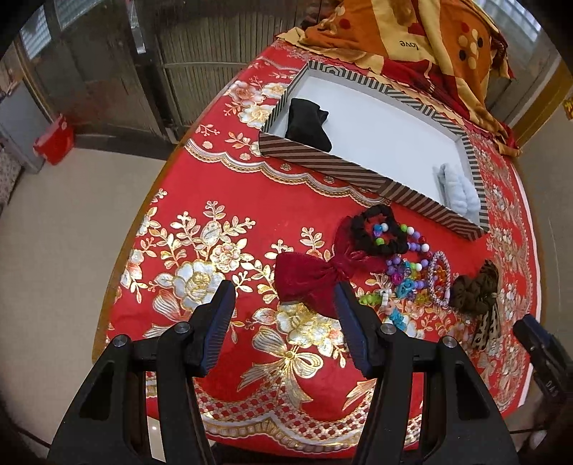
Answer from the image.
**Pixel (213, 251): less than 400 millimetres from camera?**
Yes.

**What's the as-the-crow-flies distance from the pale blue scrunchie at (460, 191) to the black pouch at (306, 123) (mm)? Use a full sentence.**
The Euclidean distance from the pale blue scrunchie at (460, 191) to the black pouch at (306, 123) measures 224 millimetres.

**Looking at this photo, what's the depth of pixel (283, 253) (mm)? Use a full sentence.**
Measured from the camera, pixel (283, 253) is 204 millimetres away.

**Estimate the distance from the camera to the black pouch at (306, 123). In mm, please. Use a full sentence.**
The camera is separated from the black pouch at (306, 123) by 227 millimetres.

**Please estimate how far pixel (316, 371) lies from pixel (213, 251). In mm, please. Use a full sentence.**
The Euclidean distance from pixel (316, 371) to pixel (213, 251) measures 150 millimetres.

**what is distance of the pale blue scrunchie at (460, 191) to the camera
In mm, please. Use a full sentence.**
Seen from the camera, the pale blue scrunchie at (460, 191) lies at a depth of 224 millimetres.

**Which lies at a shorter distance from the camera: pixel (284, 157) or pixel (316, 371)? Use a full sentence.**
Of pixel (284, 157) and pixel (316, 371), nearest the camera position is pixel (316, 371).

**Looking at this photo, what's the depth of pixel (364, 396) (mm)? Use a full sentence.**
Judging by eye, pixel (364, 396) is 165 millimetres from the camera.

